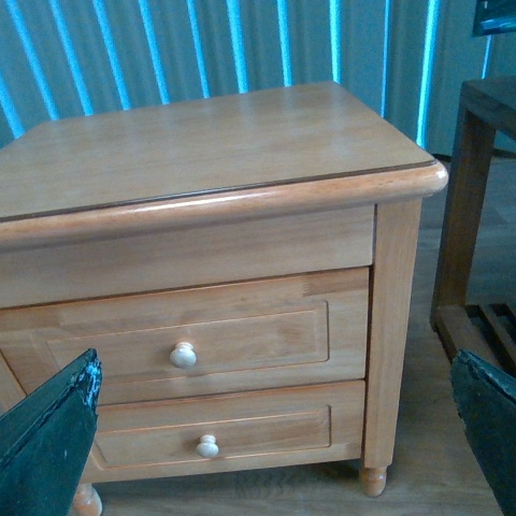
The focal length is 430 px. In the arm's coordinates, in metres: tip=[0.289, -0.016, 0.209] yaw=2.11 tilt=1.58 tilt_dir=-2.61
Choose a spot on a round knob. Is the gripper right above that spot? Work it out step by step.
Round knob: at (182, 357)
Going straight down, the gripper lands at: (287, 500)
Offset right in the image ≈ -0.089 m
Offset up in the image ≈ 0.239 m
Image right, in the arm's axes = (cos(yaw), sin(yaw)) = (cos(2.11), sin(2.11)) = (-0.513, 0.858)
Image up, in the arm's axes = (-sin(yaw), cos(yaw)) = (-0.858, -0.513)
Move = offset right * image right + offset up * image up = -0.089 * (-0.513, 0.858) + 0.239 * (-0.858, -0.513) = (-0.159, -0.199) m
Goal = tip + move = (0.289, -0.016) + (-0.159, -0.199) = (0.130, -0.215) m
Distance to move = sqrt((-0.159)^2 + (-0.199)^2) = 0.255 m
Lined up (within 0.02 m)? 0.255 >= 0.02, so no
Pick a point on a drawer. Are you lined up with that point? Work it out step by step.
Drawer: at (294, 330)
Going straight down, the gripper lands at: (287, 500)
Offset right in the image ≈ 0.021 m
Offset up in the image ≈ 0.255 m
Image right, in the arm's axes = (cos(yaw), sin(yaw)) = (cos(2.11), sin(2.11)) = (-0.513, 0.858)
Image up, in the arm's axes = (-sin(yaw), cos(yaw)) = (-0.858, -0.513)
Move = offset right * image right + offset up * image up = 0.021 * (-0.513, 0.858) + 0.255 * (-0.858, -0.513) = (-0.230, -0.113) m
Goal = tip + move = (0.289, -0.016) + (-0.230, -0.113) = (0.059, -0.129) m
Distance to move = sqrt((-0.230)^2 + (-0.113)^2) = 0.256 m
Lined up (within 0.02 m)? 0.256 >= 0.02, so no
